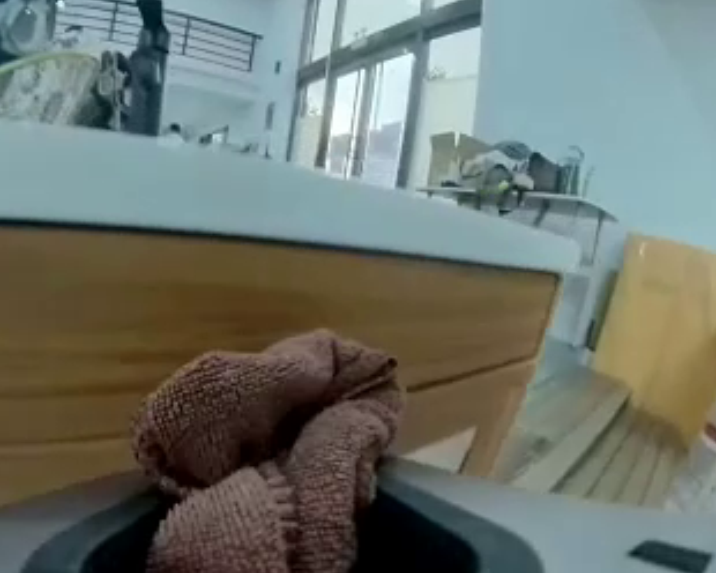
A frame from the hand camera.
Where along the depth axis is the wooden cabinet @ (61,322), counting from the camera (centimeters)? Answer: 7.4 cm
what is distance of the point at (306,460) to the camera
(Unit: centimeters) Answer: 8.0 cm
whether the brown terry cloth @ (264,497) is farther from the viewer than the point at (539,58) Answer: No
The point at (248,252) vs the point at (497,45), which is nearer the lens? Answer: The point at (248,252)
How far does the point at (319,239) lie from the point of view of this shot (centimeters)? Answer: 12.3 cm
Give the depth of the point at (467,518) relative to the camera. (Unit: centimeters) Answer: 7.0 cm
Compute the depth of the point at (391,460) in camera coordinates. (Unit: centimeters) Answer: 9.8 cm
